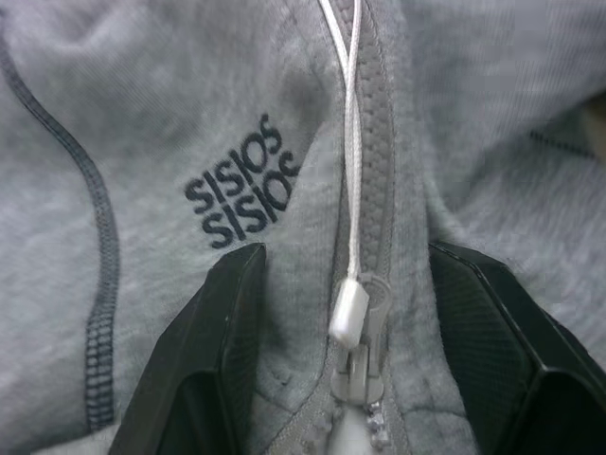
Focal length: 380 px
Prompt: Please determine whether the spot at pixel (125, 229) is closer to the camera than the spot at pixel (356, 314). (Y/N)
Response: N

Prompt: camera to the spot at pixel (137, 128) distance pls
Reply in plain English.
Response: In this image, the depth of the spot at pixel (137, 128) is roughly 11.4 centimeters.

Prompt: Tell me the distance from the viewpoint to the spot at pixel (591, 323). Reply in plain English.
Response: Relative to the camera, the spot at pixel (591, 323) sits at a depth of 9.2 centimeters.

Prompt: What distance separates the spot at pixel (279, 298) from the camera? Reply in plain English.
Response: The spot at pixel (279, 298) is at a depth of 9.2 centimeters.

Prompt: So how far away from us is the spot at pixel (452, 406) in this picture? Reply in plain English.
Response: As far as I can tell, the spot at pixel (452, 406) is 7.8 centimeters from the camera.

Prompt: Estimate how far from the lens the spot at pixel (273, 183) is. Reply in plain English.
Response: The depth of the spot at pixel (273, 183) is 10.8 centimeters.

